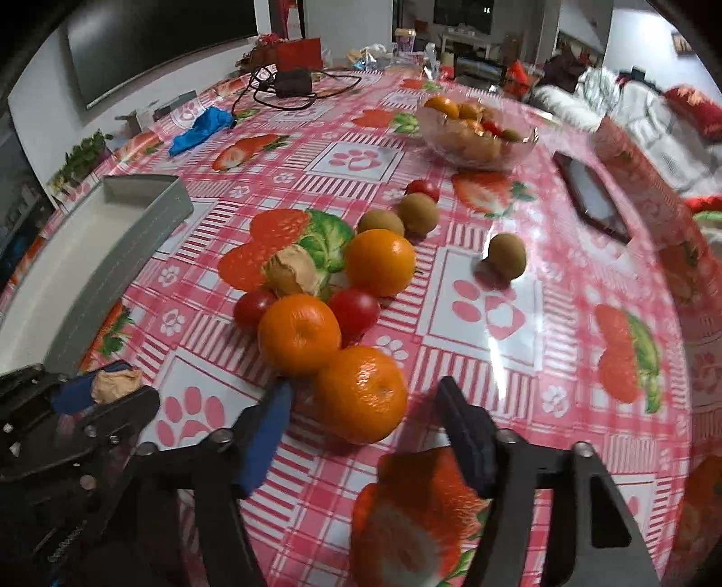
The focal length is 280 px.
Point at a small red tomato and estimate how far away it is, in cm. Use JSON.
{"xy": [424, 186], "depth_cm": 17.5}
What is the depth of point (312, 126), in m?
0.271
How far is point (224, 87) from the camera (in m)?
0.368
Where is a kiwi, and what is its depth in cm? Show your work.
Position in the image: (374, 219)
Endpoints: (359, 221), (403, 223)
Size in pixels = sqrt((403 - 359)^2 + (223 - 221)^2) = 44 px
Real size ≈ 2.5 cm
Depth = focal length * real size / size in pixels = 280 * 2.5 / 44 = 15.9 cm
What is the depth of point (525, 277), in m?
0.157
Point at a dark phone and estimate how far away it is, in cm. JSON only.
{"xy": [587, 190], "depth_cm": 21.2}
